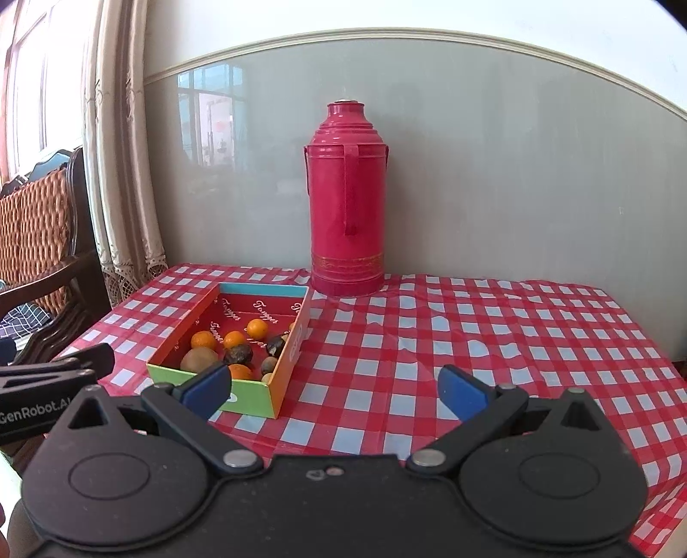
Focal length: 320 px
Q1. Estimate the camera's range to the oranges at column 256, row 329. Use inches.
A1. 18.0 inches

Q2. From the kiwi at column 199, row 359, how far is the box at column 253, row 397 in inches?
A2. 3.9 inches

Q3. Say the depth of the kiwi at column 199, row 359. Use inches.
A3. 14.4 inches

